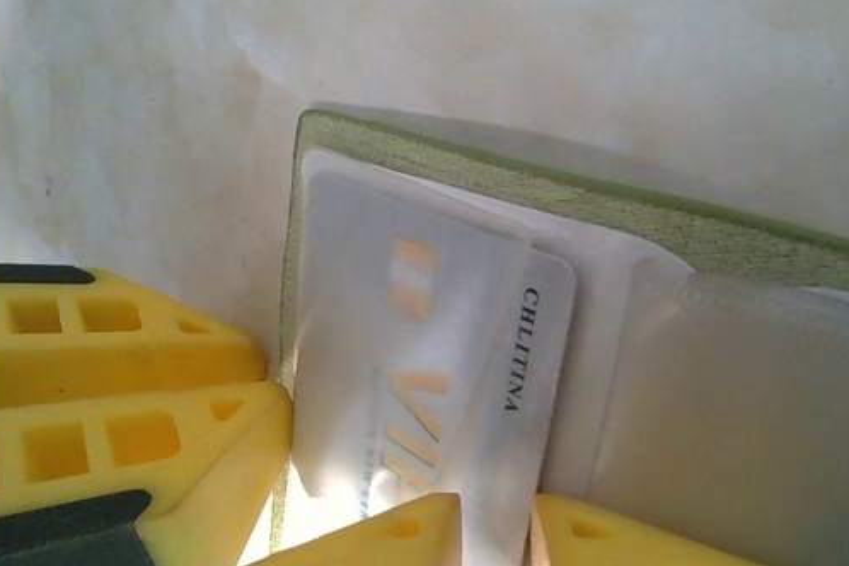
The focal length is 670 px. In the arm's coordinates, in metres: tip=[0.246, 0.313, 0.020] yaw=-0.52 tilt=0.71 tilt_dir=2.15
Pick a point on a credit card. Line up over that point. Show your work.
Credit card: pixel (413, 353)
Going straight down, the gripper lands at: (516, 517)
Error right in the picture ≈ -0.019 m
Error up in the picture ≈ 0.021 m
Picture right, in the arm's axes = (cos(yaw), sin(yaw)) = (cos(-0.52), sin(-0.52)) = (0.868, -0.497)
Picture up, in the arm's axes = (-sin(yaw), cos(yaw)) = (0.497, 0.868)
Move = error right * picture right + error up * picture up = -0.019 * (0.868, -0.497) + 0.021 * (0.497, 0.868) = (-0.006, 0.028) m
Target = tip + move = (0.246, 0.313) + (-0.006, 0.028) = (0.240, 0.341) m
Length of the move = sqrt((-0.006)^2 + 0.028^2) = 0.029 m
Lined up before moving (within 0.02 m)? 0.029 >= 0.02, so no
